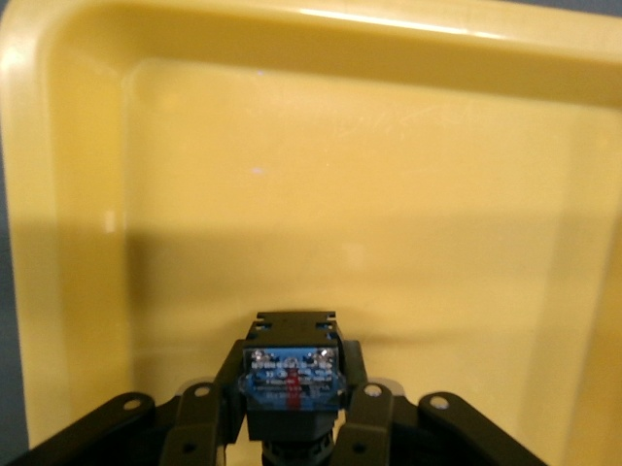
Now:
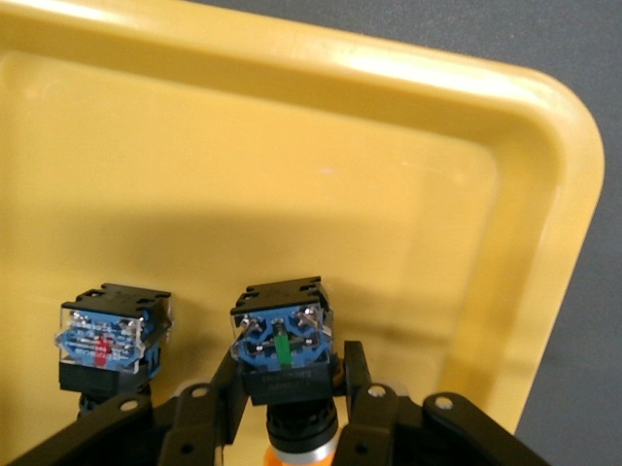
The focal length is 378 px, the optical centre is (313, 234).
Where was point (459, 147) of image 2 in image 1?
[602, 120]
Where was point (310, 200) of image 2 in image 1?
[471, 189]
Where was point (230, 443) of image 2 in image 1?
on the gripper
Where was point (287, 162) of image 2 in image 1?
[448, 154]
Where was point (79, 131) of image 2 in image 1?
[227, 147]
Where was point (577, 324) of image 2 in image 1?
out of view
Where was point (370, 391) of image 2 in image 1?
on the gripper
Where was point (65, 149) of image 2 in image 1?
[212, 169]
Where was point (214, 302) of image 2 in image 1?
[380, 309]
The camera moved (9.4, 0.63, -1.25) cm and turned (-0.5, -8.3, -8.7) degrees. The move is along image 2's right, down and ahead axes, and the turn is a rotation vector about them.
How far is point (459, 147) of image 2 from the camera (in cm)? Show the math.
Match in image 1: (602, 120)
Lens distortion: small
Without the rotation = (602, 120) rotated by (0.5, 8.3, 8.7) degrees = (718, 156)
Shift in x = 718 - 459 = 259 px
Pixels from centre = 718 - 313 = 405 px
Depth = (focal length × move right - pixels from centre × move ahead) / shift = (378 × 9.4 - 405 × (-1.25)) / 259 = (3553.2 - (-506.25)) / 259 = 4059.45 / 259 = 15.7 cm
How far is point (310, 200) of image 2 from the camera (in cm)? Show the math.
Match in image 1: (471, 189)
Lens distortion: small
Without the rotation = (471, 189) rotated by (0.5, 8.3, 8.7) degrees = (546, 213)
Shift in x = 546 - 310 = 236 px
Pixels from centre = 546 - 313 = 233 px
Depth = (focal length × move right - pixels from centre × move ahead) / shift = (378 × 9.4 - 233 × (-1.25)) / 236 = (3553.2 - (-291.25)) / 236 = 3844.45 / 236 = 16.3 cm
